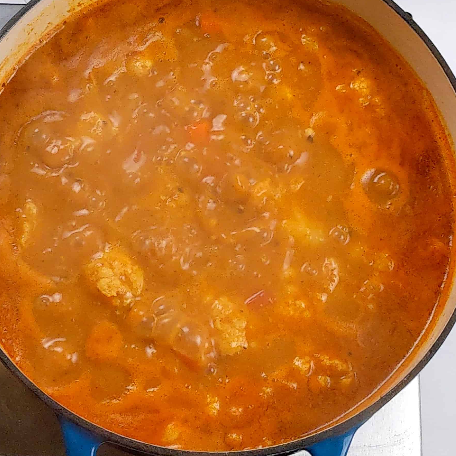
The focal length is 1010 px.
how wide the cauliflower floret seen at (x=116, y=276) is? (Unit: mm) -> roughly 29 mm
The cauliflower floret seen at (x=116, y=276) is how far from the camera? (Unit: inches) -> I'd say 20.5 in.
